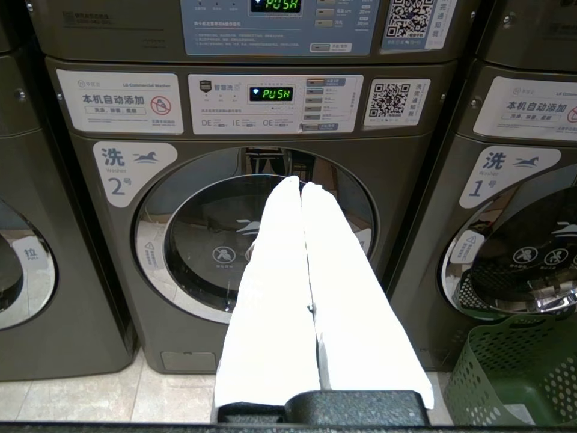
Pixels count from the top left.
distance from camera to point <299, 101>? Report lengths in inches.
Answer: 25.9in from the camera.
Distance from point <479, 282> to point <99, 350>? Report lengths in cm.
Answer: About 106.7cm, straight-line.
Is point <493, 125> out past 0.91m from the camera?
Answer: nope
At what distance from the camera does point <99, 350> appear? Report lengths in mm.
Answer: About 1116mm.
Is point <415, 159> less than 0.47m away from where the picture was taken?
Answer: nope
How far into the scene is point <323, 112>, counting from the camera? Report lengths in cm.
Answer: Approximately 68.0cm.
